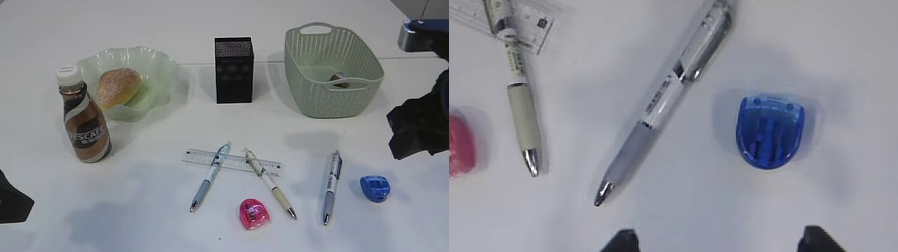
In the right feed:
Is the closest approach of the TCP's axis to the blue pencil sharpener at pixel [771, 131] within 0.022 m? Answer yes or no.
No.
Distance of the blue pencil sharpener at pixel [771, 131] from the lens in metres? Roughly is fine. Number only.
0.26
